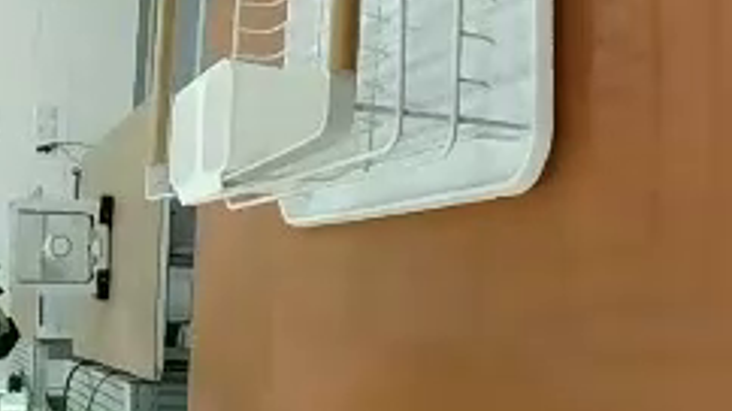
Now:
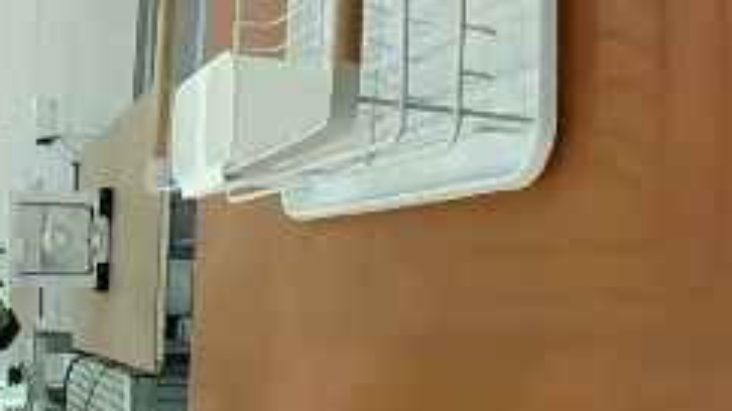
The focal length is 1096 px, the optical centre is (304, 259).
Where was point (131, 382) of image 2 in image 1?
[131, 389]
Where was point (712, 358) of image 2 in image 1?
[707, 363]
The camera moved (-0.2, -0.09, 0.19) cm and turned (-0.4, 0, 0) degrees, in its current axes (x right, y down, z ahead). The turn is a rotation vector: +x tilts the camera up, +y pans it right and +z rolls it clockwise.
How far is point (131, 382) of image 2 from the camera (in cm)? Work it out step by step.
In image 1: (131, 389)
Lens distortion: small
With the camera's turn undone = (131, 389) rotated by (0.4, 0, 0) degrees = (131, 381)
Shift in y = 381 - 382 = -1 px, too small to triangulate
Depth by eye ≈ 218.0 cm
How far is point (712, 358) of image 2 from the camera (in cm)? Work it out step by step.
In image 1: (707, 363)
Lens distortion: too large to triangulate
Depth by eye ≈ 47.4 cm
